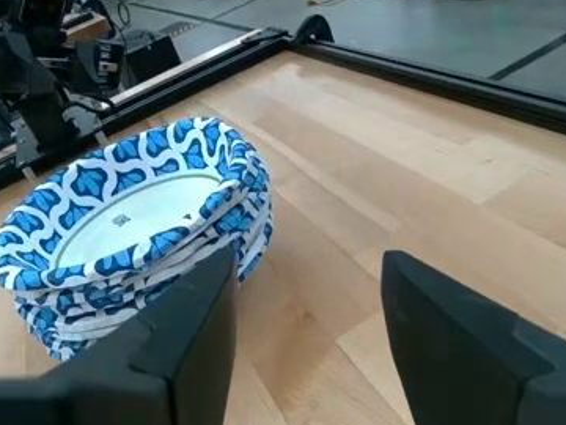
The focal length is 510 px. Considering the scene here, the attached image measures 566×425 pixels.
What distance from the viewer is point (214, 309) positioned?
0.078 metres

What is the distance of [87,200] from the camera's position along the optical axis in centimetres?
39.1

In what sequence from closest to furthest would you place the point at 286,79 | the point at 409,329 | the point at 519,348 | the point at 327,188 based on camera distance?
the point at 519,348, the point at 409,329, the point at 327,188, the point at 286,79

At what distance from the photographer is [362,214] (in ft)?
1.204

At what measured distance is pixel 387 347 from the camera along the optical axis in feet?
0.900

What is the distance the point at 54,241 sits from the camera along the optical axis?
362 millimetres

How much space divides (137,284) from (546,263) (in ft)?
0.710

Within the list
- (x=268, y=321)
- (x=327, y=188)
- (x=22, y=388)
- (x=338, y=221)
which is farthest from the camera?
(x=327, y=188)

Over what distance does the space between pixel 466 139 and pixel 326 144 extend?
129 millimetres

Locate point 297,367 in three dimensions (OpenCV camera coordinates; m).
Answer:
(0.008, 0.084, 0.282)

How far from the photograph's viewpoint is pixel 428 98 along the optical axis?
48.7 cm

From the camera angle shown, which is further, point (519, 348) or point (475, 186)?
point (475, 186)

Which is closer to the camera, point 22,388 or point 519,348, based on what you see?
point 22,388

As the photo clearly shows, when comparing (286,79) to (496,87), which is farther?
(286,79)

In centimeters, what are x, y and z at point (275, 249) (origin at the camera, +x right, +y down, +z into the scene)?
(-0.6, 2.6, 37.5)

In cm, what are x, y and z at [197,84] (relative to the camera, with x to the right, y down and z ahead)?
(-12.6, -18.8, 73.3)

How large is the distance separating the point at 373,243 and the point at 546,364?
0.912ft

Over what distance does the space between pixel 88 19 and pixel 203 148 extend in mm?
1629

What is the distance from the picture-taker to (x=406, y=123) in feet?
1.509

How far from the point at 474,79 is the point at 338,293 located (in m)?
0.269

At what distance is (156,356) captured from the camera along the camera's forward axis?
62 millimetres

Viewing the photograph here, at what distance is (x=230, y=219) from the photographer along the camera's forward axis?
11.38 inches

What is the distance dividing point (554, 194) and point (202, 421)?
0.307m
